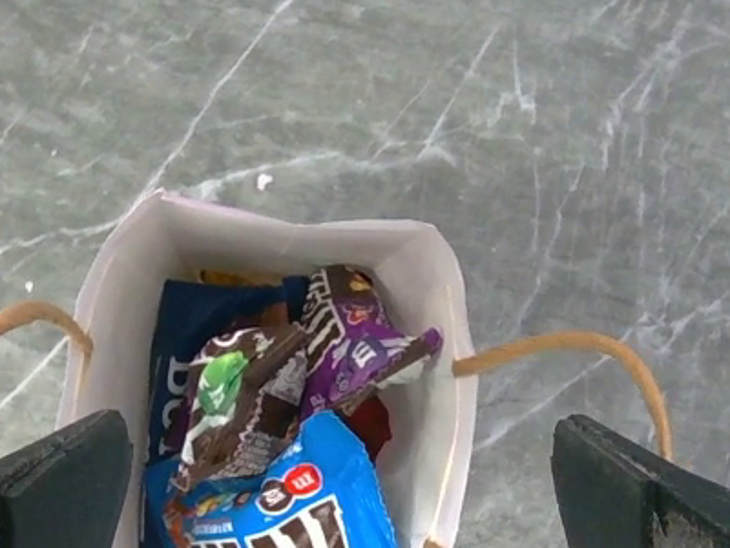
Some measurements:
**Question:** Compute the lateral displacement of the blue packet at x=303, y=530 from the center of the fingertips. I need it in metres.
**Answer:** 0.018 metres left

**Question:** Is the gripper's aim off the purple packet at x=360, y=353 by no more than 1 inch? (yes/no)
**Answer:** no

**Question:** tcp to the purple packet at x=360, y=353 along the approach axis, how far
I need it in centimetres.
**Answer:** 6.7 centimetres

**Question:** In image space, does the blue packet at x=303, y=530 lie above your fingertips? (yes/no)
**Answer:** no

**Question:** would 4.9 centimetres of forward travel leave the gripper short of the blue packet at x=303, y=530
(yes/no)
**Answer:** no

